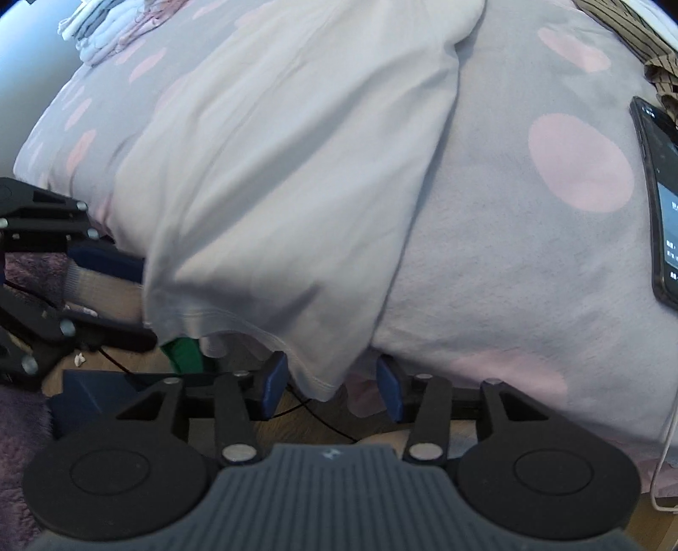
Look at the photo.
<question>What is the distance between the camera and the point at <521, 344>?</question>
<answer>0.092 m</answer>
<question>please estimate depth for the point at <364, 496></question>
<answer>0.043 m</answer>
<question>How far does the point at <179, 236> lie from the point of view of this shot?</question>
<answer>0.125 m</answer>
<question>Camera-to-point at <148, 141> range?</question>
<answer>0.157 m</answer>
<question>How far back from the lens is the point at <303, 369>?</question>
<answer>0.123 m</answer>
